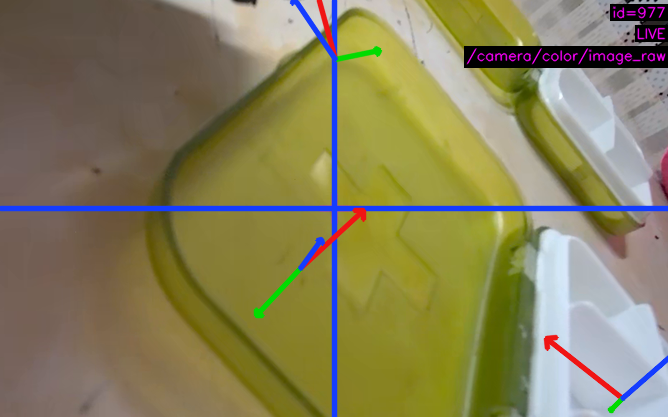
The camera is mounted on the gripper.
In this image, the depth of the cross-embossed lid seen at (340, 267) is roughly 91 millimeters.
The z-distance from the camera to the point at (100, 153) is 70 millimeters.
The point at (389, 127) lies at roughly 129 millimeters from the camera.
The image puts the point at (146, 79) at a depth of 83 millimeters.
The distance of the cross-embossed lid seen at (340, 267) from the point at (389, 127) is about 50 millimeters.
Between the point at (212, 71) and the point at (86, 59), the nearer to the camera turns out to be the point at (86, 59).
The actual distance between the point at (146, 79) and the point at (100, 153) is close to 19 millimeters.
